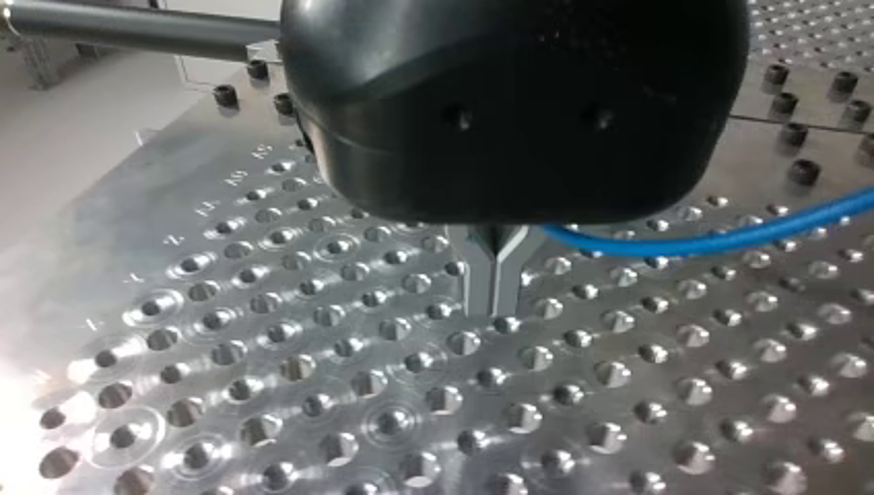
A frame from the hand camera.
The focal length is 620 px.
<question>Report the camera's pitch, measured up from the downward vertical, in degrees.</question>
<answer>51</answer>
